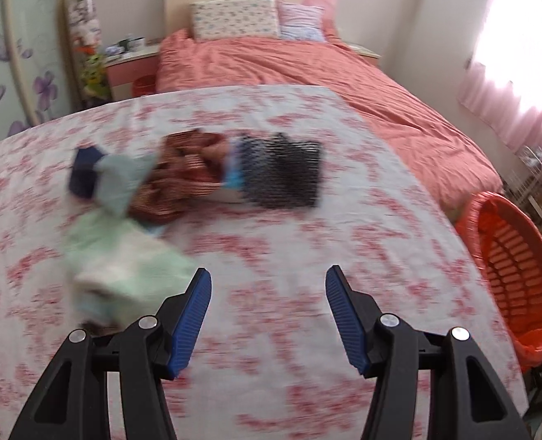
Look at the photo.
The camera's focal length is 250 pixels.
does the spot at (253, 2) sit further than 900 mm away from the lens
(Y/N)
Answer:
Y
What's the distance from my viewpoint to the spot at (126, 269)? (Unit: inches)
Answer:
I'd say 5.5 in.
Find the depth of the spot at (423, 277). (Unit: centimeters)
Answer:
Roughly 19.0 cm from the viewpoint.
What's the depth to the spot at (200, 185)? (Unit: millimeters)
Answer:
The camera is 175 mm from the spot at (200, 185).
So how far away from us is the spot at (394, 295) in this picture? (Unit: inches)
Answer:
The depth is 7.0 in.
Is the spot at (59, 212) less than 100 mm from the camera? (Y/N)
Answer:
N
